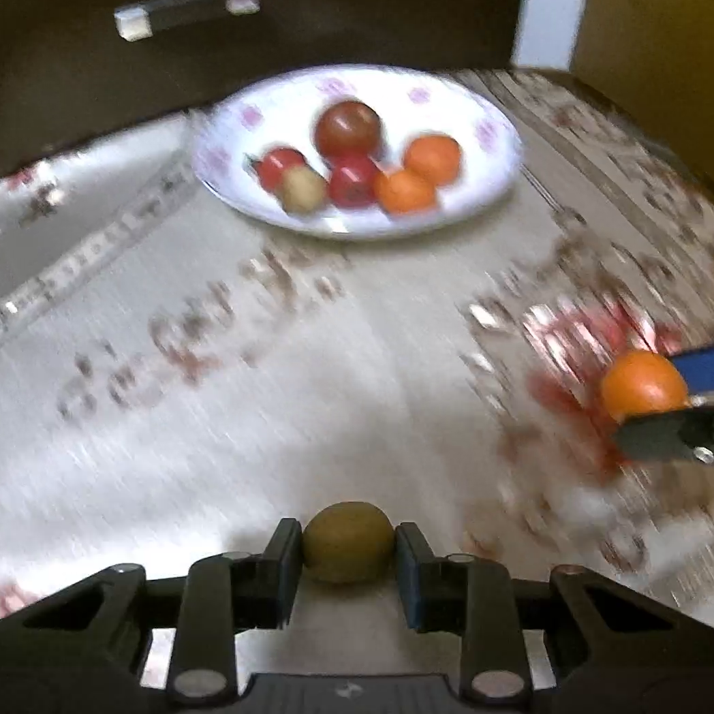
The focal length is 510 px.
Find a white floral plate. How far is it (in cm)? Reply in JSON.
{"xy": [281, 110], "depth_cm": 29.1}
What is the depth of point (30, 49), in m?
0.222
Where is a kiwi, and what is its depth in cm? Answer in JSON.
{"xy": [349, 539], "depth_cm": 14.2}
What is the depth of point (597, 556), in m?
0.166
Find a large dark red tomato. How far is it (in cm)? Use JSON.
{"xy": [349, 128], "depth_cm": 24.1}
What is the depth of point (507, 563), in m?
0.167
